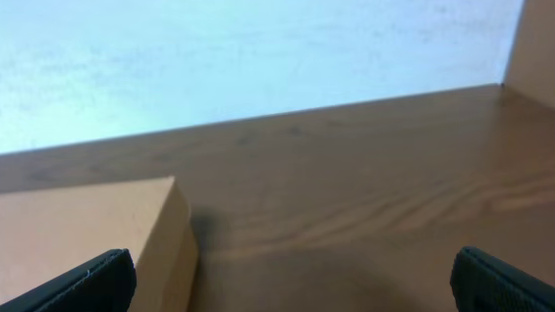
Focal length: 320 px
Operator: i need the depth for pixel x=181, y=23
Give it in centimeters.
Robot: about 52.8 cm
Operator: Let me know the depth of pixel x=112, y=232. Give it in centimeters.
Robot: about 23.0 cm
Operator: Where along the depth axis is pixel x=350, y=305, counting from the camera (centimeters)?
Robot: about 27.1 cm
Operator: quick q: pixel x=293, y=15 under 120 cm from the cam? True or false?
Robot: true
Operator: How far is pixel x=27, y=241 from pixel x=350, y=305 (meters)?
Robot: about 0.254 m
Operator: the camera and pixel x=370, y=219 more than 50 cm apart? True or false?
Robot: false
